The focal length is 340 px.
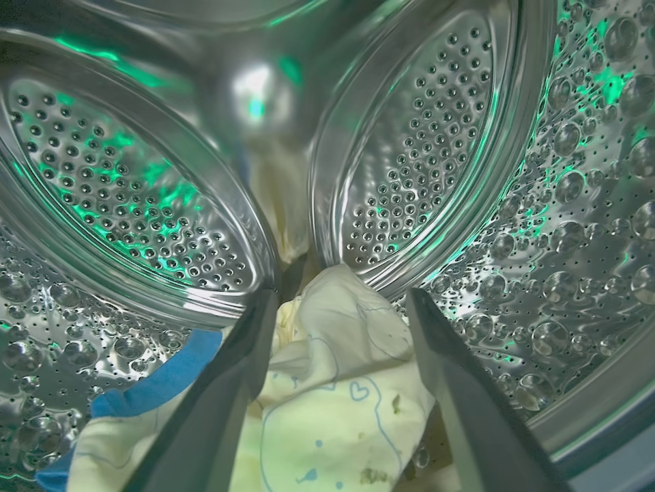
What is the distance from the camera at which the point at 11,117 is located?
0.218 metres

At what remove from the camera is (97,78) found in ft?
0.748

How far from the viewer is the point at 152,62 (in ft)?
0.744

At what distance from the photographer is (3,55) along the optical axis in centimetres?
20.1

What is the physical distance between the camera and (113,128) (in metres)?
0.244

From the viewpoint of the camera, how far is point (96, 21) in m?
0.203

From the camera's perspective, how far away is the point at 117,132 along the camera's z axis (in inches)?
9.61

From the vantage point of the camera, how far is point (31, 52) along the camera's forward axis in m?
0.208
